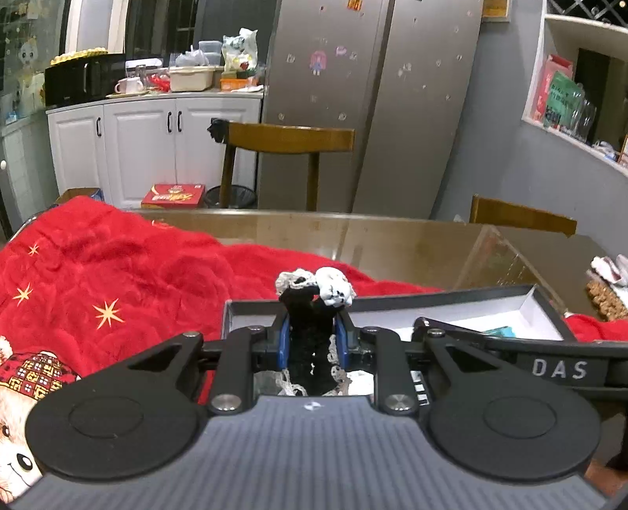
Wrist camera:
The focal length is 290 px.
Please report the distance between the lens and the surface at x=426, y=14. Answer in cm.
91.5 centimetres
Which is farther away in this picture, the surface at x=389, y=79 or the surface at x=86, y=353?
the surface at x=389, y=79
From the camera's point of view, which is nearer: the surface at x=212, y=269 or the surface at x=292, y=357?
the surface at x=292, y=357
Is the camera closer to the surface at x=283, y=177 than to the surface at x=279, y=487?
no
